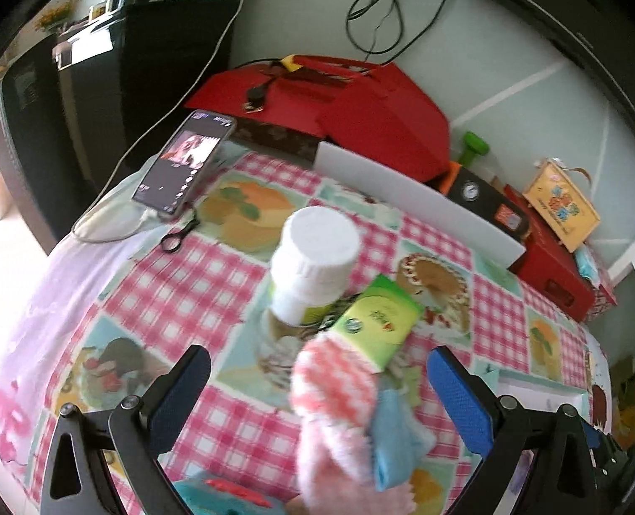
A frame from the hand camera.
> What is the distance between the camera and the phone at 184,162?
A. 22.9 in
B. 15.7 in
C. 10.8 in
C.
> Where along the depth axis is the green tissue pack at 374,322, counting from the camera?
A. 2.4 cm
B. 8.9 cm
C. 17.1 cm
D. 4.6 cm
C.
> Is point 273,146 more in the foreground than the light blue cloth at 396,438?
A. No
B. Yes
A.
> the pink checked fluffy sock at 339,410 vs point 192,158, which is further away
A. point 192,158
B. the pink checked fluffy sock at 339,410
A.
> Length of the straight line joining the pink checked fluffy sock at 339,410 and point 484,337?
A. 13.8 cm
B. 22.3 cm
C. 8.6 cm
B.
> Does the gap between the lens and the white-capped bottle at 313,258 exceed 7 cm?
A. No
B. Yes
B.
